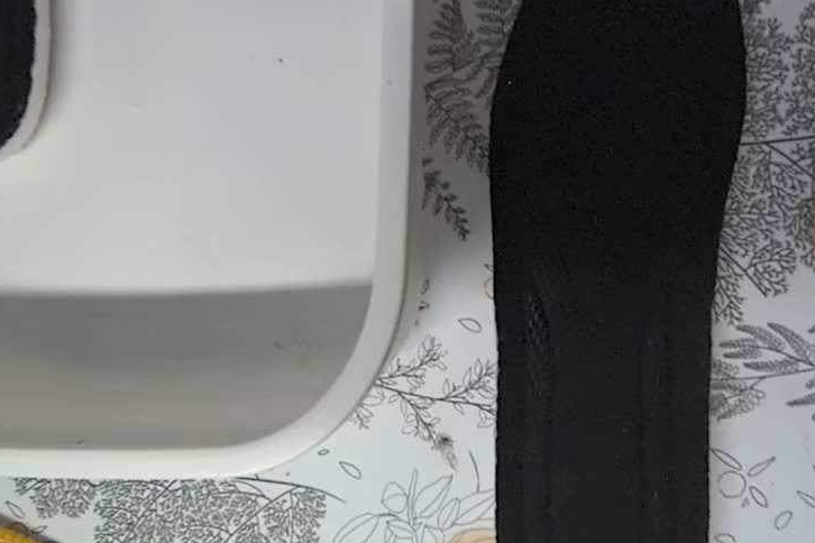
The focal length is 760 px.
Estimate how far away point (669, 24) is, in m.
0.235
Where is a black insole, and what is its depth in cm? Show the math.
Position in the image: (623, 66)
Edges: (494, 273), (712, 291)
Size in the image = sqrt((712 - 494)**2 + (291 - 273)**2) = 219 px
Real size ~ 6.7 cm
Distance from the camera = focal length * real size / size in the image = 760 * 6.7 / 219 = 23.3 cm
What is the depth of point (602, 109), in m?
0.238
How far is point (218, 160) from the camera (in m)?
0.269
